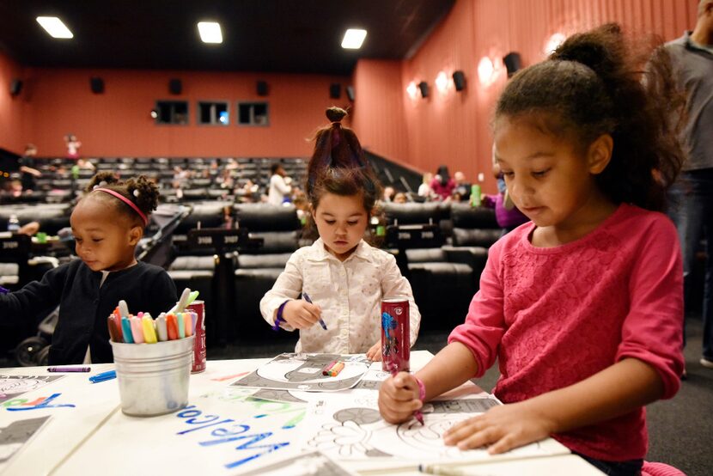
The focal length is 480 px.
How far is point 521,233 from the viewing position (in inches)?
36.4

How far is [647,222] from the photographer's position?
73 centimetres

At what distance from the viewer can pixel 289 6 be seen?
30.7ft

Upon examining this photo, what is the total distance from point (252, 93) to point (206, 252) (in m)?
11.7

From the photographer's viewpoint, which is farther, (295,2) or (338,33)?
(338,33)

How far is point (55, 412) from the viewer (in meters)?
0.71

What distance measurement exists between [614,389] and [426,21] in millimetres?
11047

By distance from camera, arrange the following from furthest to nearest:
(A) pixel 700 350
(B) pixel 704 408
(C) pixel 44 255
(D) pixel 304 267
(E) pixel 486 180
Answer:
(E) pixel 486 180, (C) pixel 44 255, (A) pixel 700 350, (B) pixel 704 408, (D) pixel 304 267

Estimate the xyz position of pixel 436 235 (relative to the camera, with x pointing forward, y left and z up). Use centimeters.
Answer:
(368, -61, 2)

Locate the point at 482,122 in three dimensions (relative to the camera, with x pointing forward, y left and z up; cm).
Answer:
(865, -226, 207)

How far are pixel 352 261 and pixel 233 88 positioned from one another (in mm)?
14322

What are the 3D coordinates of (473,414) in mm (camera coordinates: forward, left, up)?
(675, -164, -247)

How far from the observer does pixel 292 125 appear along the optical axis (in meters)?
14.9

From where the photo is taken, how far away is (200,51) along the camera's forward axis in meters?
12.3

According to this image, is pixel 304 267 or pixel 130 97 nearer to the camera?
pixel 304 267

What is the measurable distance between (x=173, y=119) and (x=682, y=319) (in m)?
15.5

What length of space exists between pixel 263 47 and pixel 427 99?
431 centimetres

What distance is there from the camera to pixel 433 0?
932 centimetres

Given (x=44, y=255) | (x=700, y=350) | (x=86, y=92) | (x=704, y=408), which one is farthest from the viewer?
(x=86, y=92)

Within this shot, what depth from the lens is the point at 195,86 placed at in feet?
47.0

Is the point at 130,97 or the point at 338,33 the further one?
the point at 130,97

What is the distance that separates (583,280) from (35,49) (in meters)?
14.9

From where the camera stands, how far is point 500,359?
891 millimetres
